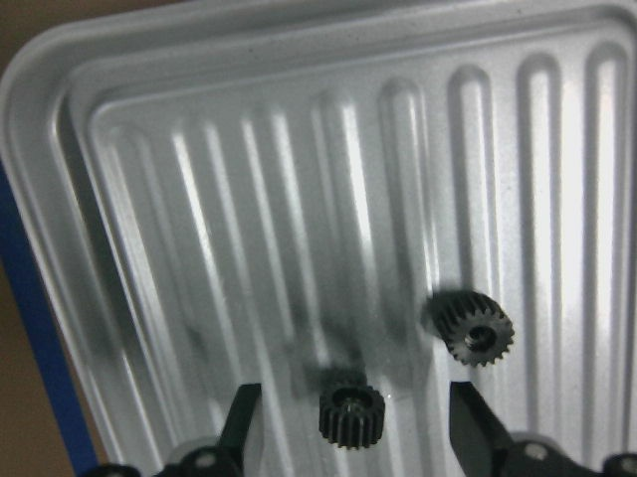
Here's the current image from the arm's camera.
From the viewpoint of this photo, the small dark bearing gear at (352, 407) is 15.0 cm away.
